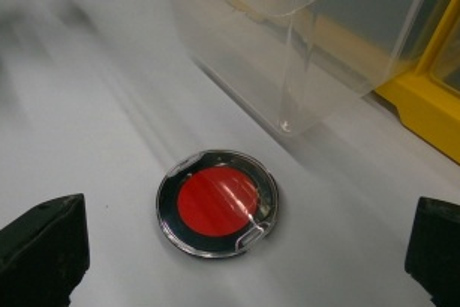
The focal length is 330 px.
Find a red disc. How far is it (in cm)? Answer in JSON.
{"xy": [218, 202], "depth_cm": 16.3}
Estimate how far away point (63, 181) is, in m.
0.188
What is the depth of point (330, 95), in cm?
15.5
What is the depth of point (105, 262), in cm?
15.8
